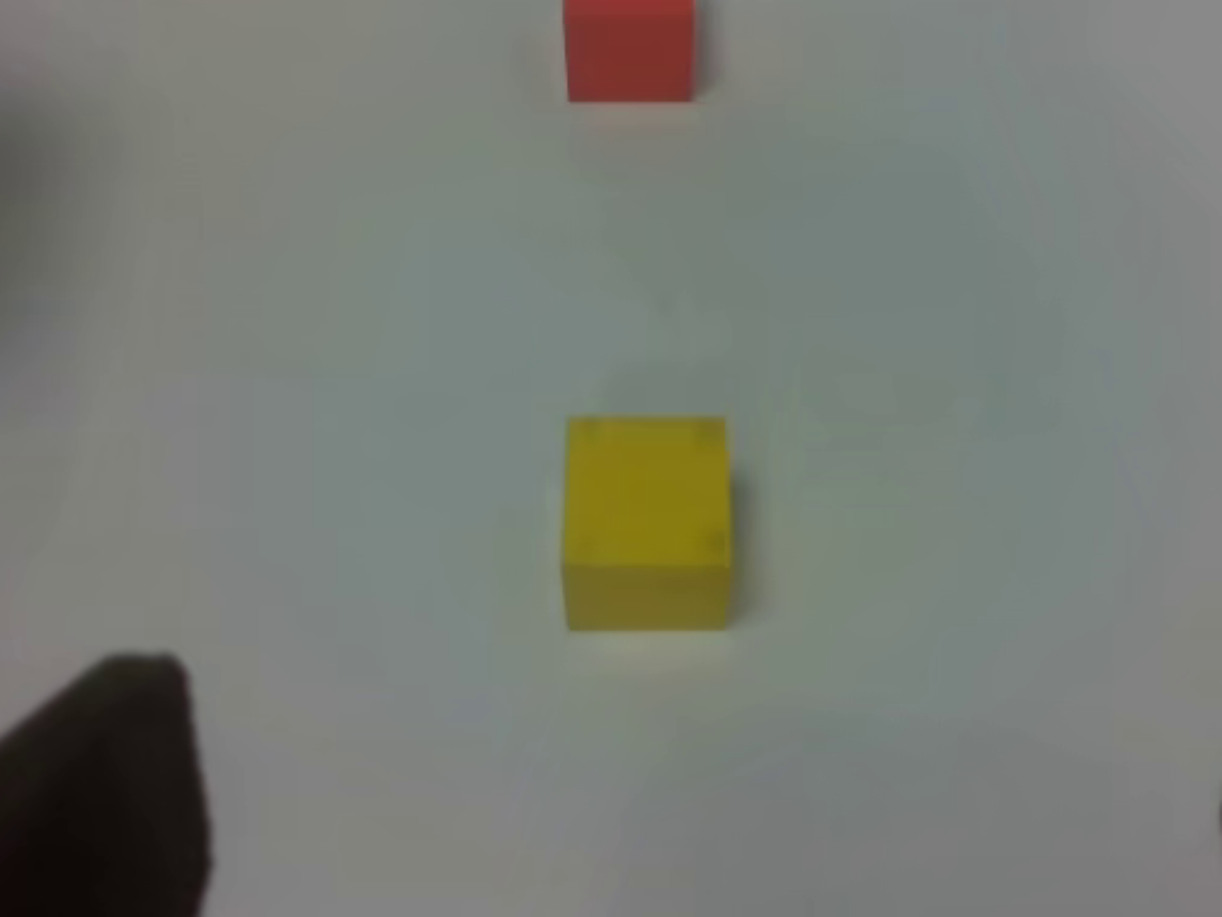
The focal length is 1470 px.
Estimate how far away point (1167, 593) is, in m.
0.379
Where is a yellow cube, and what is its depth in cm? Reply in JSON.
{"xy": [643, 520], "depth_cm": 34.6}
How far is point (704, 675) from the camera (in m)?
0.364
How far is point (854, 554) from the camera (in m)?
0.384
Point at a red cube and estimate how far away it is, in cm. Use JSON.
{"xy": [629, 8], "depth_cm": 43.9}
